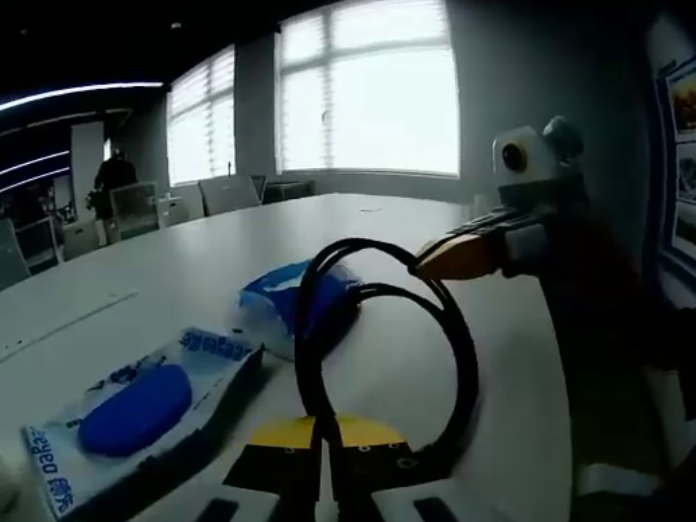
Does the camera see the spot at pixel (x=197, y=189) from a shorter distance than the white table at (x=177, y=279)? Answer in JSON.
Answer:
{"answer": false}
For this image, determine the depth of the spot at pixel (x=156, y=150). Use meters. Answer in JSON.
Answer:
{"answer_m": 3.78}
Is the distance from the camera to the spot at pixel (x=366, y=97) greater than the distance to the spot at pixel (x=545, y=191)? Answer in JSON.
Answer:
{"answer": true}
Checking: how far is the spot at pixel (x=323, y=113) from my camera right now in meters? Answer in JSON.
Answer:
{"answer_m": 2.41}
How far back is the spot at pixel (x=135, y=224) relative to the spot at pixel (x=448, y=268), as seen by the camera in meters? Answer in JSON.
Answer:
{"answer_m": 1.84}
